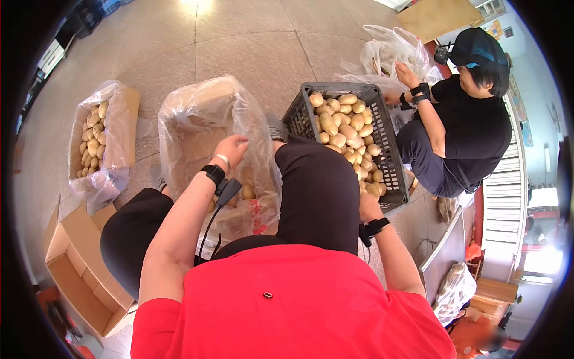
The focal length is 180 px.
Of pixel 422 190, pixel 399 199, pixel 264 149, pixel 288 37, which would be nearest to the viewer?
pixel 264 149

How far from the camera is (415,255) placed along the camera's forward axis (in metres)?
0.96

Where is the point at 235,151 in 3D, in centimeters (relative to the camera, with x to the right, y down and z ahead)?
(-12.7, -7.3, 40.7)

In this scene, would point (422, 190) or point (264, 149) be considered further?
point (422, 190)

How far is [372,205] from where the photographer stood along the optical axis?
45.2cm

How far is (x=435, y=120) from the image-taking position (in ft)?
1.39

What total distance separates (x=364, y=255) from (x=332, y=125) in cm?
68.9

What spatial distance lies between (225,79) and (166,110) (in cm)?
21.4

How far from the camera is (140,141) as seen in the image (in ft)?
1.98

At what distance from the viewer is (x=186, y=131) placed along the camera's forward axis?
564 millimetres

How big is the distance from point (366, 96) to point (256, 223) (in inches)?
25.10

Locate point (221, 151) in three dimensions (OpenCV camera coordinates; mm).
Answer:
(-159, -73, 395)

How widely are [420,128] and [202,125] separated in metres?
0.78

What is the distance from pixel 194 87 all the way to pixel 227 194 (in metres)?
0.44

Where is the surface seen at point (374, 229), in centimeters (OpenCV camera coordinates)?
(22.0, 12.3, 44.1)

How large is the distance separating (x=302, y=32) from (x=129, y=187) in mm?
1235

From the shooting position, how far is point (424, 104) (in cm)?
43.3

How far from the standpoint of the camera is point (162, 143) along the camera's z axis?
0.46 meters

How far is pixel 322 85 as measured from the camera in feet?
1.74

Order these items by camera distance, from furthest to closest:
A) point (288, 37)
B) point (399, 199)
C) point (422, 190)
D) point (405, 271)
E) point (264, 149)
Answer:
point (422, 190), point (288, 37), point (399, 199), point (264, 149), point (405, 271)

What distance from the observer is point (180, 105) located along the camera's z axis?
0.47m

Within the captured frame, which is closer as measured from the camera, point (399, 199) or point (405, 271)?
point (405, 271)

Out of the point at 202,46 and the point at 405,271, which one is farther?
the point at 202,46
